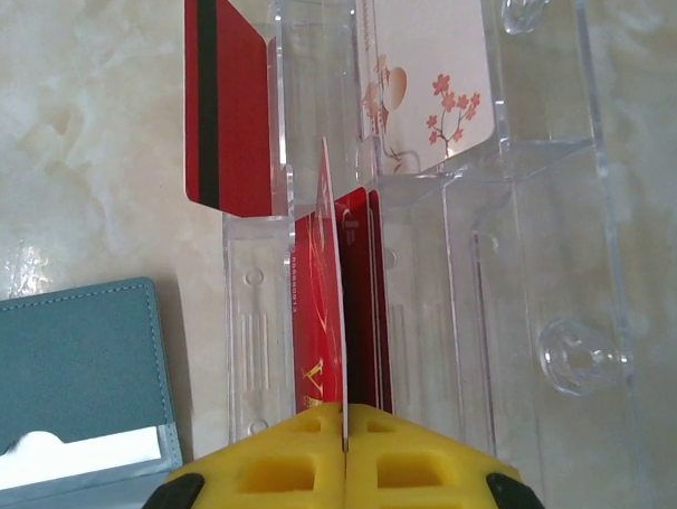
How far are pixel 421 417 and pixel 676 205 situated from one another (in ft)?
0.50

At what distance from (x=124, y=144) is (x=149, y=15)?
0.06 m

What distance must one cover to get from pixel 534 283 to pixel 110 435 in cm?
18.5

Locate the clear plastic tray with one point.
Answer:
(541, 211)

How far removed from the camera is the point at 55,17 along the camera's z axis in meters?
0.20

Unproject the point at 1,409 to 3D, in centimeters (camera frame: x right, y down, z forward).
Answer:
(-12.9, 5.9, 16.5)

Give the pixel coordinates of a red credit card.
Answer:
(334, 313)

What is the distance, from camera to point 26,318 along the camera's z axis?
6.69 inches

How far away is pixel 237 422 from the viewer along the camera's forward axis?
17.7 cm

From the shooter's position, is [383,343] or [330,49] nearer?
[383,343]

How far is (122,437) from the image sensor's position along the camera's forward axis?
0.547 feet

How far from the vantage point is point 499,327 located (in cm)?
18.9

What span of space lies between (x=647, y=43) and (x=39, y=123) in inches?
11.20

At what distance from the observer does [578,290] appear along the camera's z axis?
193 mm

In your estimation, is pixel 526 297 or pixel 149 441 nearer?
pixel 149 441

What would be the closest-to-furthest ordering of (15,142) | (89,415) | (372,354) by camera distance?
(372,354) < (89,415) < (15,142)

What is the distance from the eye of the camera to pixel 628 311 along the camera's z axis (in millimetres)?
193

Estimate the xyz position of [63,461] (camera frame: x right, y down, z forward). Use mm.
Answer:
(-105, 79, 165)

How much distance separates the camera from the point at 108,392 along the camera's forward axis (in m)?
0.17

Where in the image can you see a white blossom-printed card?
(428,67)
